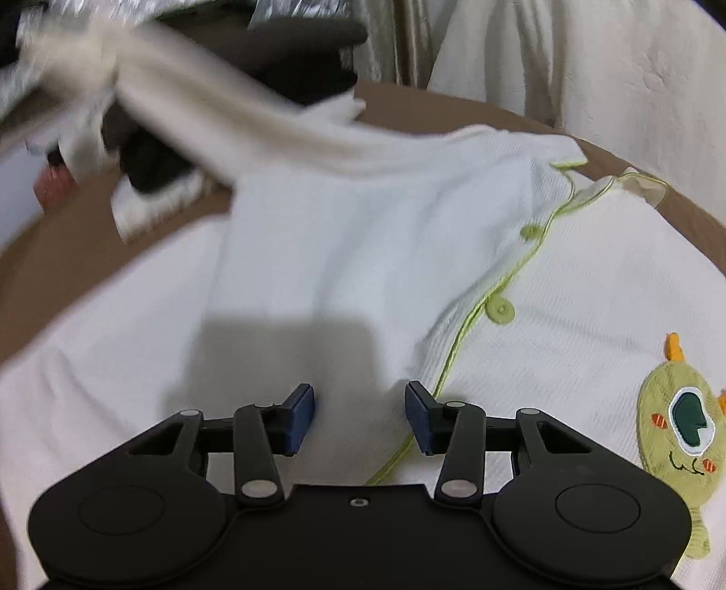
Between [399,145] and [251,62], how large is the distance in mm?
203

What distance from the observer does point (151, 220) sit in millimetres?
300

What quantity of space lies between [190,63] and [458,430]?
0.375m

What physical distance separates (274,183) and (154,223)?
0.155 metres

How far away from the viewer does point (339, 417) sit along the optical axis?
0.151 meters

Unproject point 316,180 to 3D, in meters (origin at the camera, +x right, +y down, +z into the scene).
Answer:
(-0.031, -0.110, 0.261)

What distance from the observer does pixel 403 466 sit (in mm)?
136

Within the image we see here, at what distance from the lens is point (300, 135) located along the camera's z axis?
292mm

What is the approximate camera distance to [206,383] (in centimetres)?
17.3

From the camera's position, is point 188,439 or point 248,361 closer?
point 188,439

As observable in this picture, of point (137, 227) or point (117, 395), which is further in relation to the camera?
point (137, 227)

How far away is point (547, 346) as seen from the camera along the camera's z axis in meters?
0.156

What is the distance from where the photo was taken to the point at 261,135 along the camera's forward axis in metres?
0.285

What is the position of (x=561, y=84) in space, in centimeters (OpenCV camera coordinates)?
(41.4, -46.0, 46.0)

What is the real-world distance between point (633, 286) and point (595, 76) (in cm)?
56.9

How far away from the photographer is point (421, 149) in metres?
0.279

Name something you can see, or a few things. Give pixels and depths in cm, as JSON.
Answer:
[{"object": "blurred sleeve", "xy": [190, 113], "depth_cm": 25.4}]
